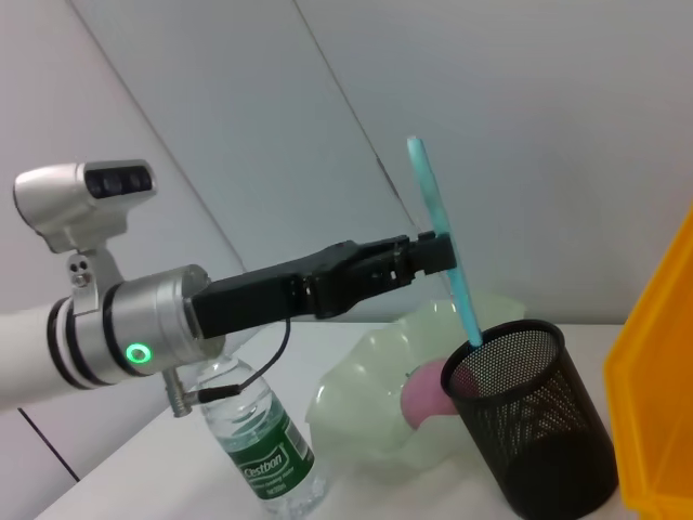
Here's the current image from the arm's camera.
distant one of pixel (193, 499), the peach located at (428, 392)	Pixel (193, 499).
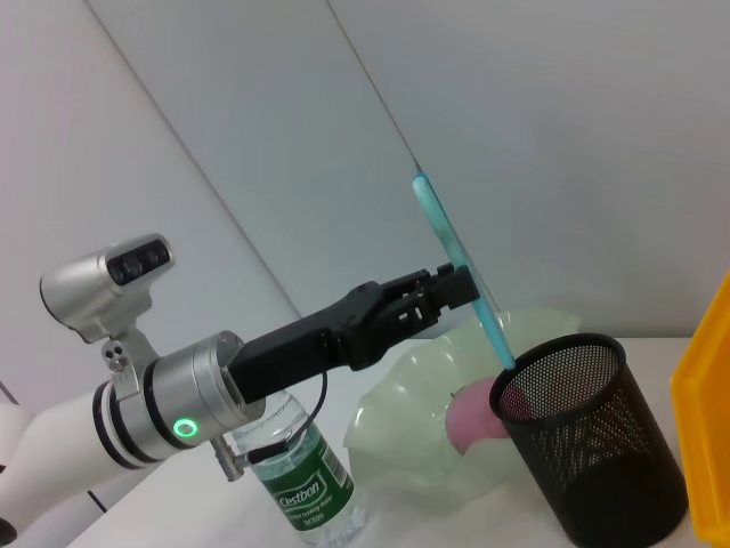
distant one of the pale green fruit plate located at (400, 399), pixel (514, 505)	The pale green fruit plate located at (400, 399).
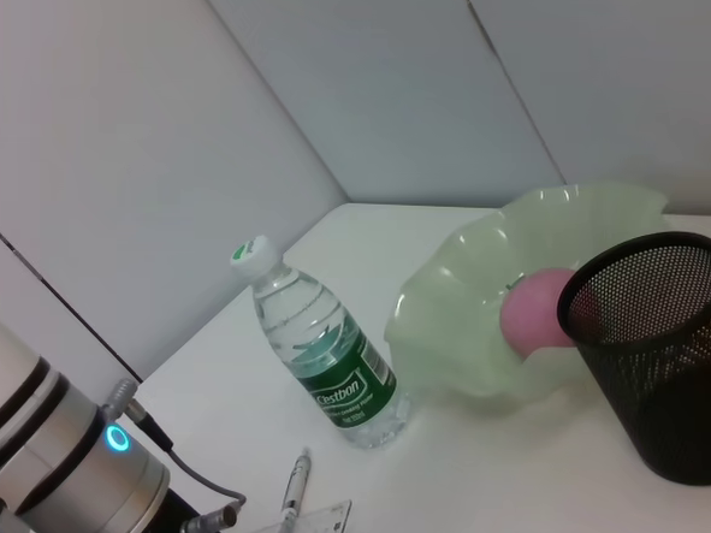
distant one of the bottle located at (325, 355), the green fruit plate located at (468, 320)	The green fruit plate.
